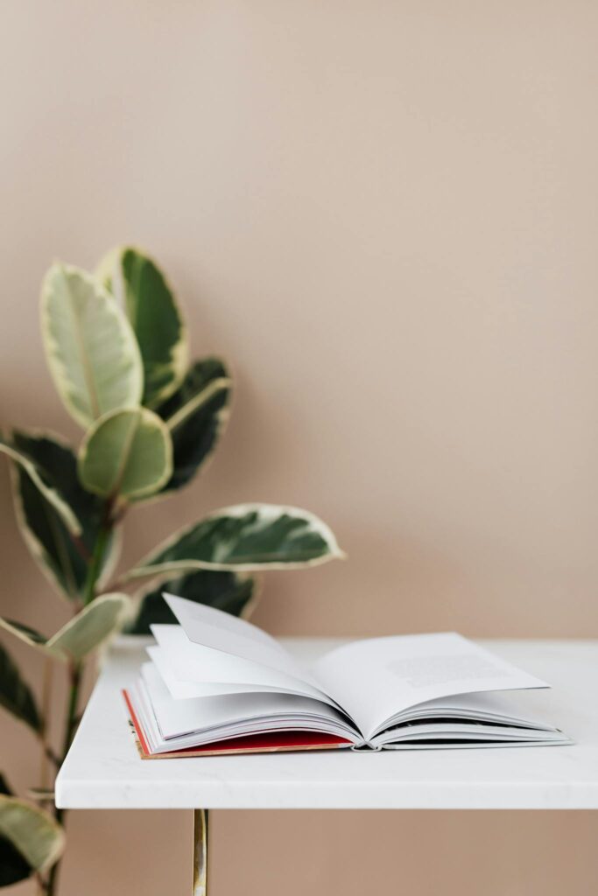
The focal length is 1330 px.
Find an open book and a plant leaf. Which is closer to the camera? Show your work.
Open book: at (326, 698), depth ≈ 89.0 cm
Plant leaf: at (244, 542), depth ≈ 112.8 cm
Depths: 89.0 < 112.8
Closer: open book
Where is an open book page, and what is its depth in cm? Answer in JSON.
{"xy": [411, 674], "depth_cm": 94.2}
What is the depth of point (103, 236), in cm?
127.1
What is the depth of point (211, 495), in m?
1.28
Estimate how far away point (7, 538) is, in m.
1.27
